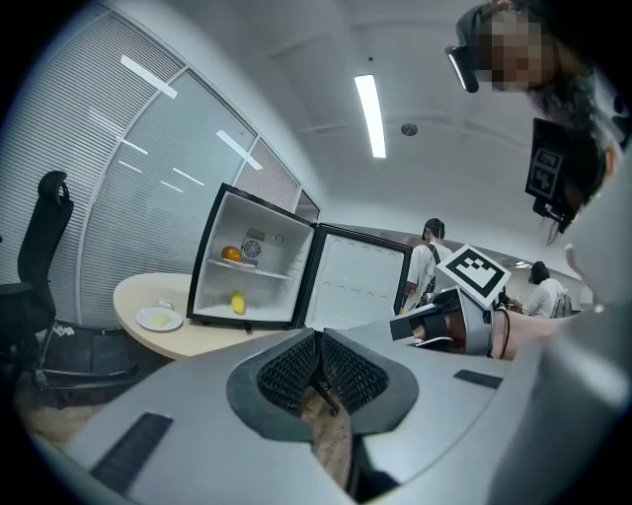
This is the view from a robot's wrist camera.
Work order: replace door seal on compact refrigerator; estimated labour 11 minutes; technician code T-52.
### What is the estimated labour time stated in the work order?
11 minutes

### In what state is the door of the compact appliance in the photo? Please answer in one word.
Open

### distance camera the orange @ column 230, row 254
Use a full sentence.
The z-distance from the camera to the orange @ column 230, row 254 is 48.7 centimetres.

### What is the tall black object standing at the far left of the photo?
An office chair

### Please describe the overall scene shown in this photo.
The photo shows an indoor room through a wide-angle lens, with a gripper in the foreground and a small refrigerator holding a few items near a round-edged wooden table. A black office chair stands beside a partition with blinds on the left, while several people are visible on the right. A person wearing head-mounted equipment is close to the camera, and a black-and-white square marker is attached to a device near an arm.

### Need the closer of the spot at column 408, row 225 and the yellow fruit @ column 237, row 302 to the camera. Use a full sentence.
Weighing the spot at column 408, row 225 against the yellow fruit @ column 237, row 302 for camera distance, the nearer is the yellow fruit @ column 237, row 302.

